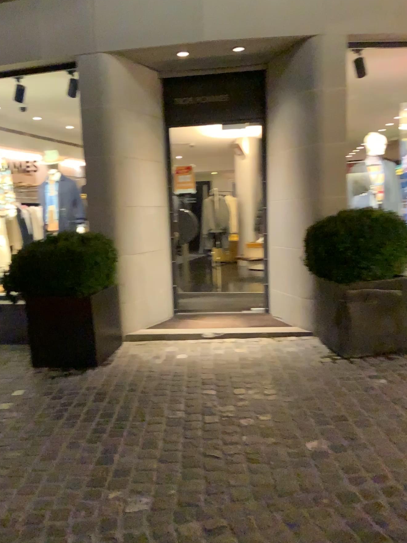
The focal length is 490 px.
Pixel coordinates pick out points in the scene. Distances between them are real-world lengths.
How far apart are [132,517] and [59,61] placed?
399 cm

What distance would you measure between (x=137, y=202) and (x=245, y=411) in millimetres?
2640

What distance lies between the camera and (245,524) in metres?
1.96

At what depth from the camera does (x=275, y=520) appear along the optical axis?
1.97 m

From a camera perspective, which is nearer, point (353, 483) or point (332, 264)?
point (353, 483)

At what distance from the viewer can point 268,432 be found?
2706mm

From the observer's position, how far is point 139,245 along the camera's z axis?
4933 mm

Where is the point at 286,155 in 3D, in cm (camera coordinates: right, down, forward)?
(78, -108, 457)

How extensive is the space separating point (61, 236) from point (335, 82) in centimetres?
271

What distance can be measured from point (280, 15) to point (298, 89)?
24.7 inches

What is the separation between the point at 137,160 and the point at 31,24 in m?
1.55

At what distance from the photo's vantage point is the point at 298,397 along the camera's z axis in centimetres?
314

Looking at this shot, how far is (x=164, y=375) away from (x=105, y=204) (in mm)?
1740

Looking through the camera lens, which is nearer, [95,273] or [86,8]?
[95,273]

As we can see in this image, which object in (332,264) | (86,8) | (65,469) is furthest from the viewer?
(86,8)

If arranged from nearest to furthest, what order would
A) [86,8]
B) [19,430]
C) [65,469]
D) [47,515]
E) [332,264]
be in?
[47,515] < [65,469] < [19,430] < [332,264] < [86,8]

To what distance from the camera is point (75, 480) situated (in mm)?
2335

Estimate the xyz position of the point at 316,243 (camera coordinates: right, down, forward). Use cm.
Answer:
(88, -22, 378)

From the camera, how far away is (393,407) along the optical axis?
9.53 feet

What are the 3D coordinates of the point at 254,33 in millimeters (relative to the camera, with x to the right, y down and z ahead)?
(441, -2045, 4186)

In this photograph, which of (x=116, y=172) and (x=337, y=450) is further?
(x=116, y=172)

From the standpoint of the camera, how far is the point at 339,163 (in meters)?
4.34

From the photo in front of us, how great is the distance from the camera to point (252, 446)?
2568 mm
